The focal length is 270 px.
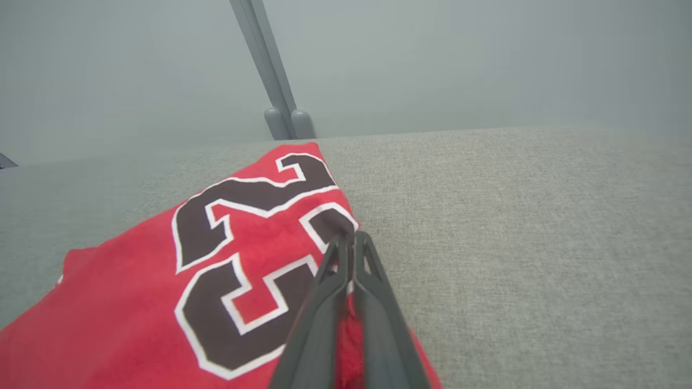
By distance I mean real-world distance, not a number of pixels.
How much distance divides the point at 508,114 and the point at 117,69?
814mm

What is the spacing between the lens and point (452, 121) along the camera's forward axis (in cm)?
53.4

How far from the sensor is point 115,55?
20.76 inches

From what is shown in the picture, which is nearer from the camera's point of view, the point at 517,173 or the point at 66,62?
the point at 517,173

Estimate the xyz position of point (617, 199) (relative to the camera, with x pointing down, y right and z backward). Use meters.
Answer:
(-0.011, 0.180, -0.168)

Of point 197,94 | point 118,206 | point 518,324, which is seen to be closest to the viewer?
point 518,324

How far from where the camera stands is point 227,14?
450mm

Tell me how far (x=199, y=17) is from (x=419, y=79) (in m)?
0.41

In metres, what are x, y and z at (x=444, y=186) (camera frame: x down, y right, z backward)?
(-0.021, 0.073, -0.195)

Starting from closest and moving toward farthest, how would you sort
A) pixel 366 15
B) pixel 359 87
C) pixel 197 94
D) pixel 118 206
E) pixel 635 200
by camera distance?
1. pixel 635 200
2. pixel 118 206
3. pixel 366 15
4. pixel 359 87
5. pixel 197 94

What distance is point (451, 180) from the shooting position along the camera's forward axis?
19.9cm

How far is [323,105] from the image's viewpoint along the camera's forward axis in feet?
1.80

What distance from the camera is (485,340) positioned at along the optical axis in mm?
124

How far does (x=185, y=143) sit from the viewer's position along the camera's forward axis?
0.70m

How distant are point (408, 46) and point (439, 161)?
327 millimetres

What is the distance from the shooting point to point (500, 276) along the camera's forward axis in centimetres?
14.4

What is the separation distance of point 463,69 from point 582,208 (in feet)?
1.26

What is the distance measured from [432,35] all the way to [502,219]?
38.9 cm

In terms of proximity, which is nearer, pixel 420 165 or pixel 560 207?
pixel 560 207

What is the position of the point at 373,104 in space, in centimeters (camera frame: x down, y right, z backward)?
(-22.2, 5.8, -53.1)

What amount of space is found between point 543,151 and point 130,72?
753 mm

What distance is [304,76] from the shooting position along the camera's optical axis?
510mm

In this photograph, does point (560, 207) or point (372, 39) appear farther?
point (372, 39)
